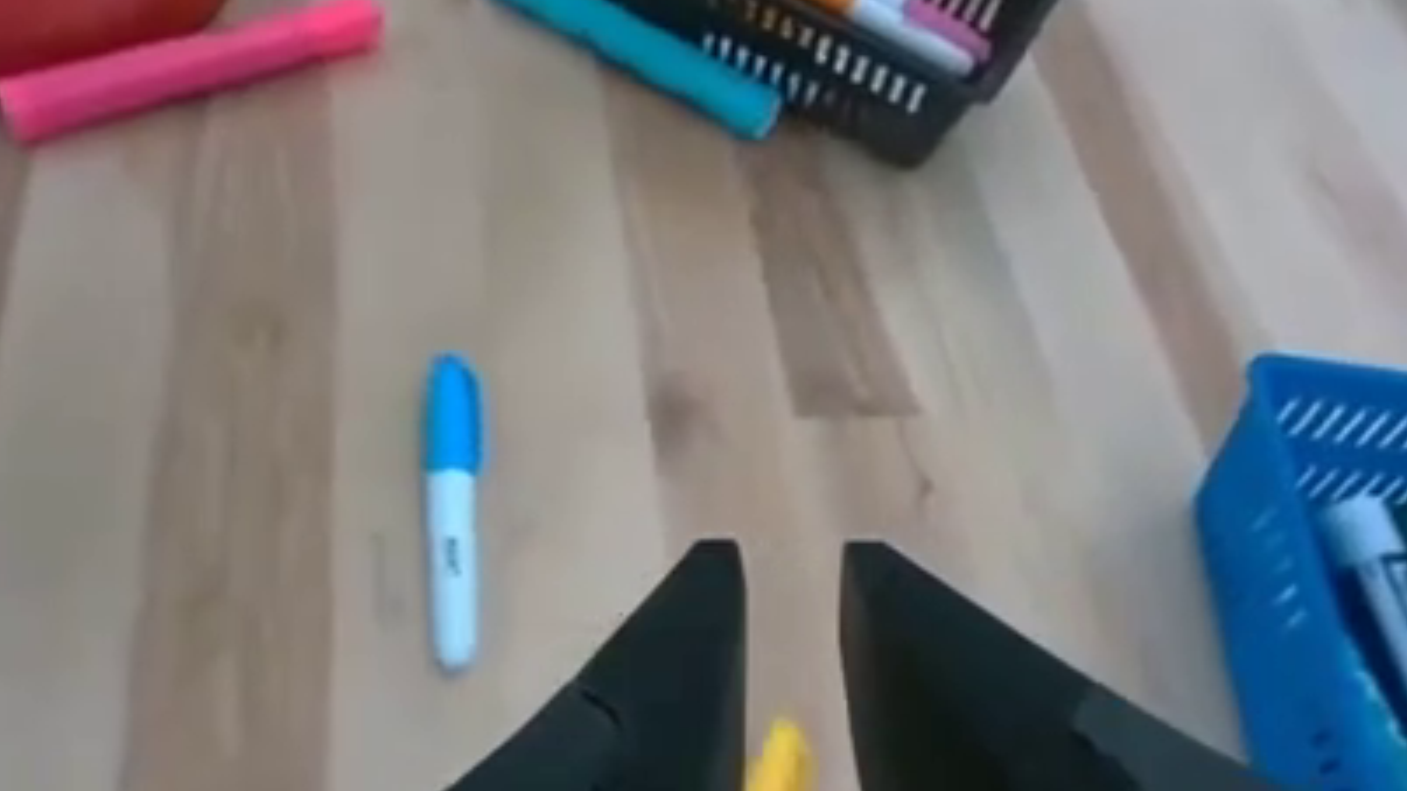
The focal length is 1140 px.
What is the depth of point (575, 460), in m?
0.316
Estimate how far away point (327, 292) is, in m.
0.333
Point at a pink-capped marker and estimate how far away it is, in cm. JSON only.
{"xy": [54, 99], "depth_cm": 33.8}
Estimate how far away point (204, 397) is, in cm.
30.8
